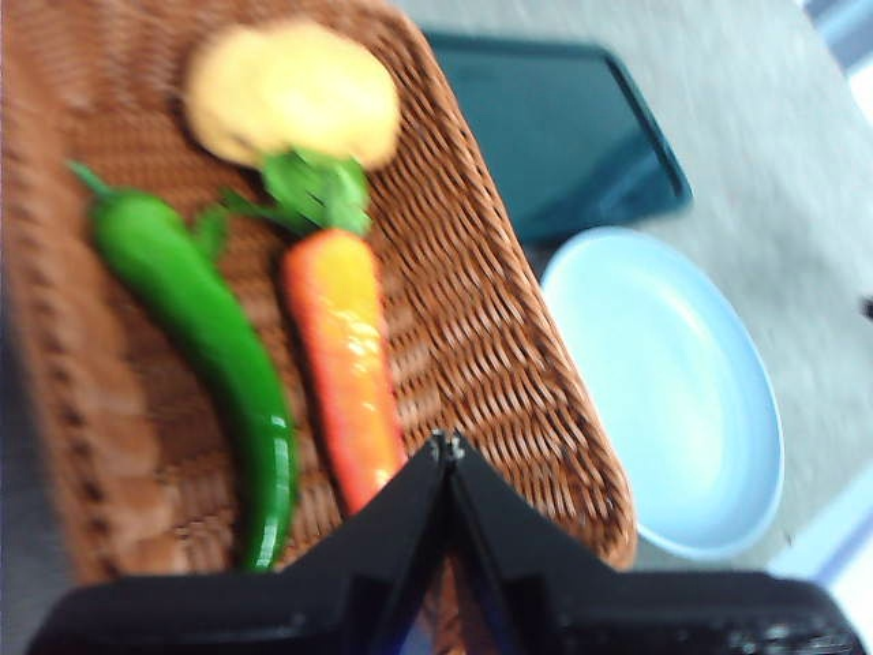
Input: Given the gripper's current pointing direction, how far ahead of the fingertips is the carrot at (343, 360)?
Output: About 11.2 centimetres
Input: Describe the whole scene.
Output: A brown wicker basket holds a green chili pepper, an orange carrot with a green top and a yellow potato-like item. Beside it on a grey surface are a pale blue plate and a dark teal tray. A black gripper reaches in from the bottom of the view.
Input: From the tips of the fingers, how far forward along the approach axis is the yellow potato at (293, 89)?
Output: About 15.3 centimetres
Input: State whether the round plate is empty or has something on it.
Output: The round plate is empty.
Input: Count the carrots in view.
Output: One carrot
Input: is the carrot at (343, 360) on the gripper's right side
Reply YES or NO.
Output: NO
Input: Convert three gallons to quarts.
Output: 12 quarts
Input: In this picture, how far from the camera is the green pepper at (206, 348)?
Output: About 22.6 centimetres
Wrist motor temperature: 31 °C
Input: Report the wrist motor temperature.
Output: 31 °C
